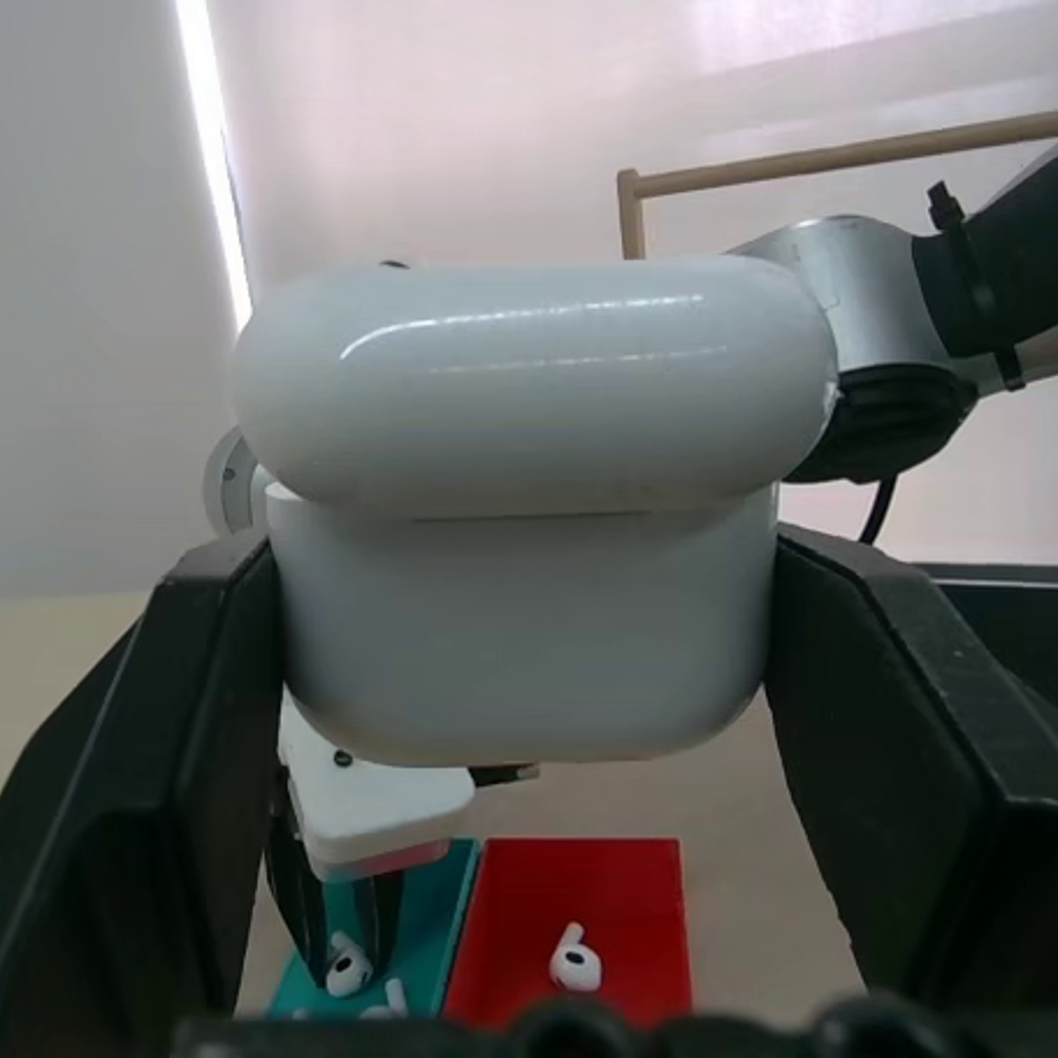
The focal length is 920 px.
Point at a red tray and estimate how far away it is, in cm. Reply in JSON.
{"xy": [488, 977], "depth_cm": 31.8}
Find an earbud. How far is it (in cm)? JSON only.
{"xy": [576, 970], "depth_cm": 29.8}
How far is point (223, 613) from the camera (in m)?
0.080
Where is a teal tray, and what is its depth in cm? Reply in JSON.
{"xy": [437, 906], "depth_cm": 32.9}
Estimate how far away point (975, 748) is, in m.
0.061
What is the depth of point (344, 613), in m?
0.090
